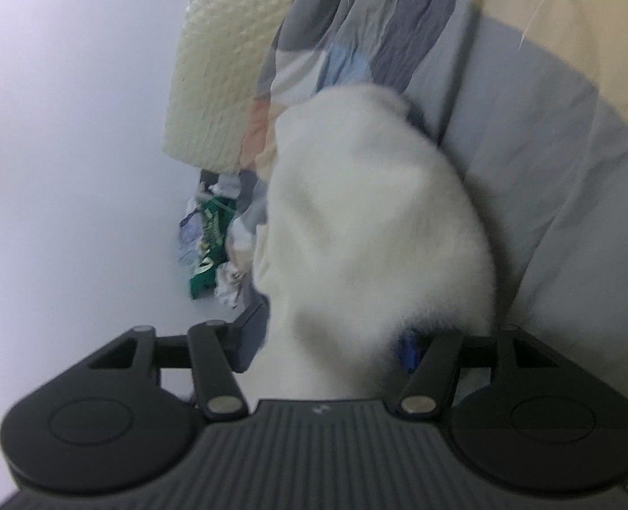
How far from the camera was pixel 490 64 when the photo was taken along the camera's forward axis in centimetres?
16.8

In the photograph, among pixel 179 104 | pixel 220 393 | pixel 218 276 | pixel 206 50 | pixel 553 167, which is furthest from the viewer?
pixel 218 276

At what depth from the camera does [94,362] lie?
0.223ft

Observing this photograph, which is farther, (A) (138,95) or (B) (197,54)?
(A) (138,95)

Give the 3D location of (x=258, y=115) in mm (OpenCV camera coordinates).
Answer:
(-161, -392, 865)

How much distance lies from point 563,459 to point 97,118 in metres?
1.769

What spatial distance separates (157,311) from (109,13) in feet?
4.418

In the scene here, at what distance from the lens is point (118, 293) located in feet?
4.486

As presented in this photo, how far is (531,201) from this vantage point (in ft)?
0.419

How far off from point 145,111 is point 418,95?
4.543 ft

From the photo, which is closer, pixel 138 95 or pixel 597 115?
pixel 597 115

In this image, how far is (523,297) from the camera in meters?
0.127

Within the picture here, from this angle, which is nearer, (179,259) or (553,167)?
(553,167)

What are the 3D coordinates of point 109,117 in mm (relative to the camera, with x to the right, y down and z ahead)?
(-982, -628, 1250)

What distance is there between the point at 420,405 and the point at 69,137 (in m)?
1.935

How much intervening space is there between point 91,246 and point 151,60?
96.3 centimetres

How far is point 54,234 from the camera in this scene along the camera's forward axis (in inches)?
53.29

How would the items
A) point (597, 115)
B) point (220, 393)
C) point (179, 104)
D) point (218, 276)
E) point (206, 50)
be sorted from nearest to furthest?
point (220, 393)
point (597, 115)
point (206, 50)
point (179, 104)
point (218, 276)

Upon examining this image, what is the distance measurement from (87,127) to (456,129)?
1.733 metres

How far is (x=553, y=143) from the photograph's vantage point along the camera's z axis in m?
0.113

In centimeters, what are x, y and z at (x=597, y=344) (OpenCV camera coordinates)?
(10.4, 3.6, 8.5)

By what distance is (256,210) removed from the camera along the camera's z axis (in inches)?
36.94

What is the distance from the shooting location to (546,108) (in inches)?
4.49
